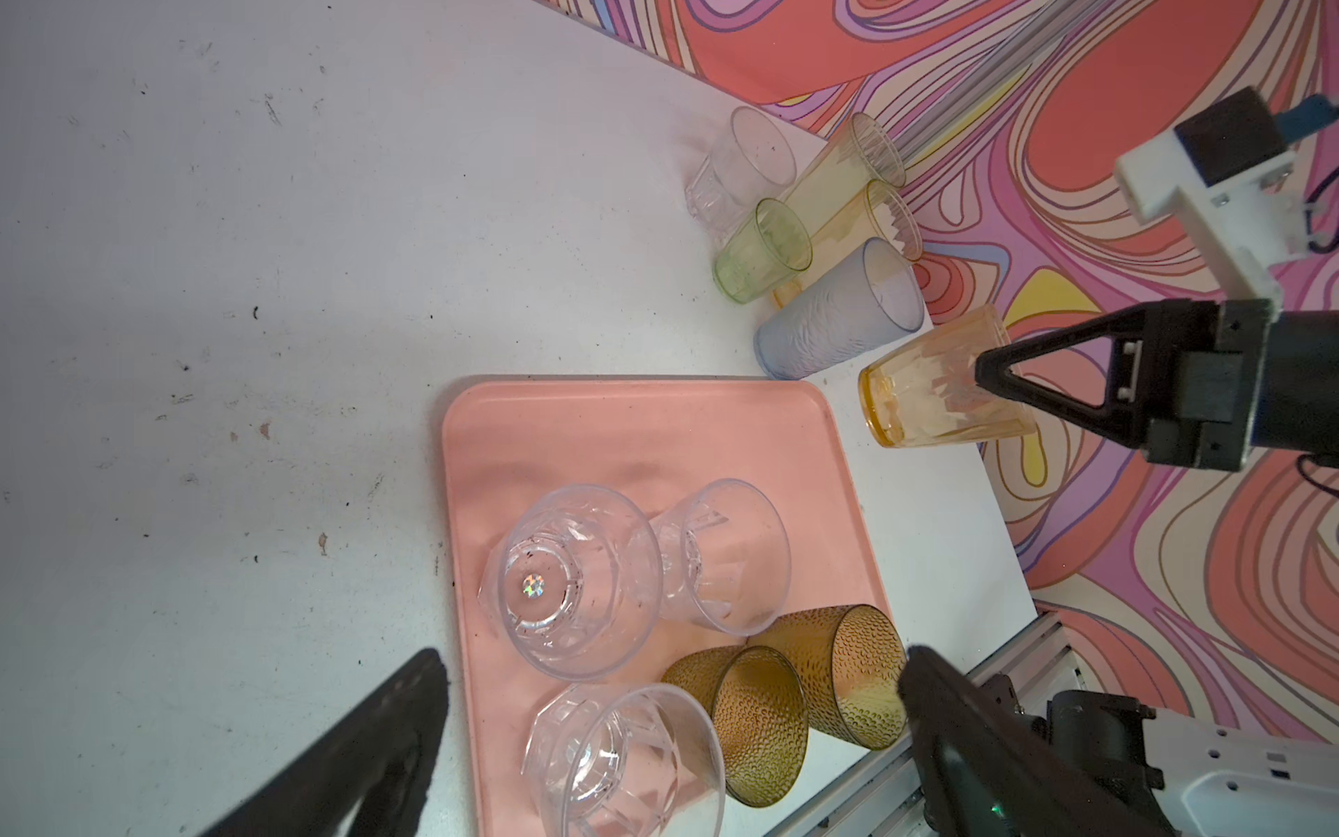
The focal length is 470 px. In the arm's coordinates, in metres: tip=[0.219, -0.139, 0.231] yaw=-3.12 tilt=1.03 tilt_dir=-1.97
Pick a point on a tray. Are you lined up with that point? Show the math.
Tray: pixel (644, 437)
Going straight down, the gripper lands at: (451, 654)
Gap right in the picture ≈ 0.115 m
Gap up in the picture ≈ 0.143 m
Picture right, in the arm's axes = (cos(yaw), sin(yaw)) = (cos(-3.12), sin(-3.12)) = (-1.000, -0.022)
Picture up, in the arm's axes = (-sin(yaw), cos(yaw)) = (0.022, -1.000)
Move = gap right × picture right + gap up × picture up = 0.115 × (-1.000, -0.022) + 0.143 × (0.022, -1.000) = (-0.112, -0.146) m
Goal = tip + move = (0.219, -0.139) + (-0.112, -0.146) = (0.107, -0.285) m
Distance to move = √((-0.112)² + (-0.146)²) = 0.184 m
Lined up (within 0.02 m)? 0.184 ≥ 0.02, so no
